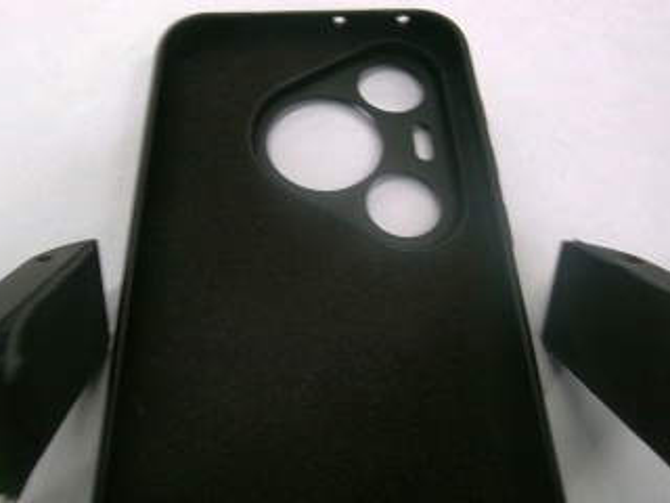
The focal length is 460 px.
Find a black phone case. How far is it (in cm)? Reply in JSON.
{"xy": [325, 283], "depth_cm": 10.0}
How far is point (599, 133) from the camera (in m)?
0.118
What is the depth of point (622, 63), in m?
0.127
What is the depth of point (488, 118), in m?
0.120
